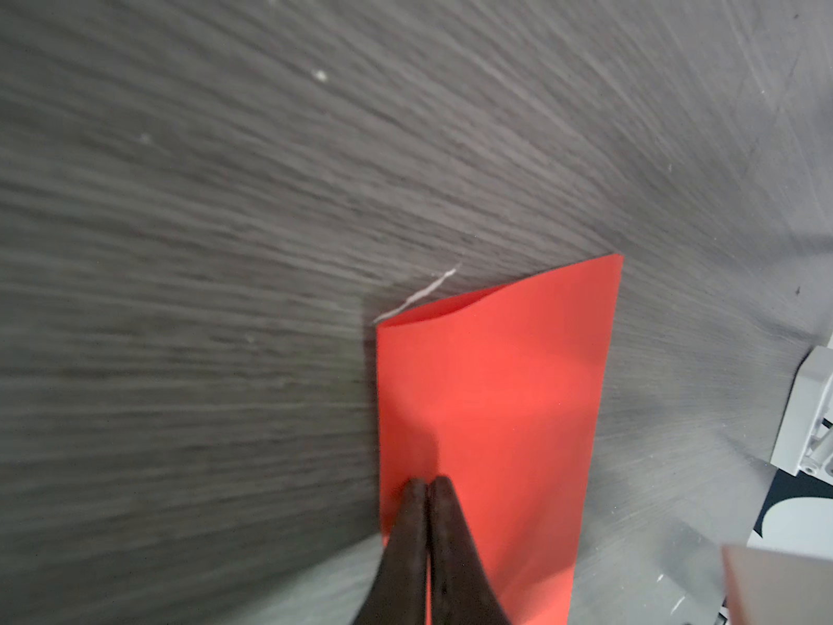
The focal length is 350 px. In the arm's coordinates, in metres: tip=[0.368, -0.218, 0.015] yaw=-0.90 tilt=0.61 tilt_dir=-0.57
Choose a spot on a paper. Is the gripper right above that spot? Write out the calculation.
Paper: pixel (497, 407)
Where the gripper would land: (413, 492)
Gap right in the image ≈ 0.027 m
Gap up in the image ≈ 0.017 m
Image right, in the arm's axes = (cos(yaw), sin(yaw)) = (cos(-0.90), sin(-0.90)) = (0.622, -0.783)
Image up, in the arm's axes = (-sin(yaw), cos(yaw)) = (0.783, 0.622)
Move = gap right · image right + gap up · image up = 0.027 · (0.622, -0.783) + 0.017 · (0.783, 0.622) = (0.030, -0.011) m
Goal = tip + move = (0.368, -0.218) + (0.030, -0.011) = (0.398, -0.229) m
Length of the move = √(0.030² + (-0.011)²) = 0.032 m
Lined up (within 0.02 m)? 0.032 ≥ 0.02, so no
